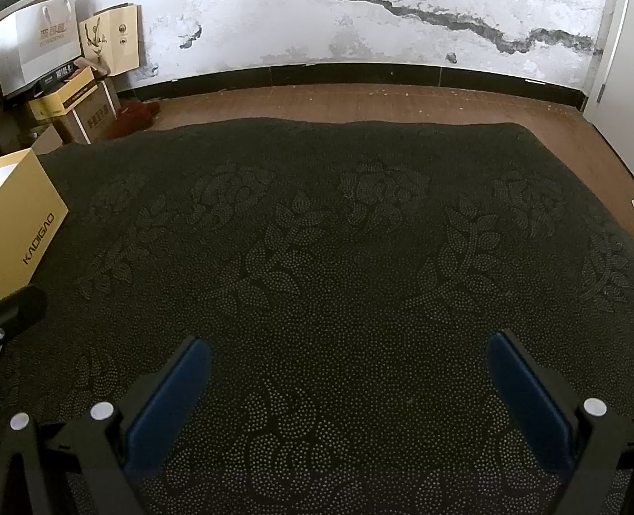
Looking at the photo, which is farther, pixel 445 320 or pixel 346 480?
pixel 445 320

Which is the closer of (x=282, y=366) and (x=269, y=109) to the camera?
(x=282, y=366)

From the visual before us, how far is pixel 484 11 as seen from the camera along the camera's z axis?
3.495 ft

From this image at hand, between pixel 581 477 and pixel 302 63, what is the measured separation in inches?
65.36

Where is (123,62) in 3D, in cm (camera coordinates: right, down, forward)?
(-96.4, -91.2, 125.6)

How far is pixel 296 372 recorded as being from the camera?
0.23 meters

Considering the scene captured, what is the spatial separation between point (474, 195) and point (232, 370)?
28.3 centimetres

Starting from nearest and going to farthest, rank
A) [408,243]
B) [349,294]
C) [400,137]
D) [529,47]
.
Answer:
[349,294] → [408,243] → [400,137] → [529,47]

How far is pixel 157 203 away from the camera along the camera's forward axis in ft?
1.18

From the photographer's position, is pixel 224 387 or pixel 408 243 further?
pixel 408 243

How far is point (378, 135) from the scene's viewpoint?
1.313 feet

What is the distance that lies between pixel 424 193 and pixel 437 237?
0.195 ft

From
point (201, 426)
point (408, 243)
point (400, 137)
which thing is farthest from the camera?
point (400, 137)

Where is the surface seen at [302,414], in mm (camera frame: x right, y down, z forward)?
(-12, 106, 214)

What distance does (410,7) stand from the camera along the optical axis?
44.40 inches

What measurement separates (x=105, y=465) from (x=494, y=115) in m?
1.58

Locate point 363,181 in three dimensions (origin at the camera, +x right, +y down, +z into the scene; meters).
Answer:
(0.048, -0.079, 0.348)

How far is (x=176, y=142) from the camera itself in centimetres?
43.6

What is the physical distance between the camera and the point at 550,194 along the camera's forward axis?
317 mm

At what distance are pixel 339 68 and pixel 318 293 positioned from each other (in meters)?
1.44

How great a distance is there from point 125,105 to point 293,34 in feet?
2.91

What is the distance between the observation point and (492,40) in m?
1.16

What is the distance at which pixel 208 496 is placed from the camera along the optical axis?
17.9 cm
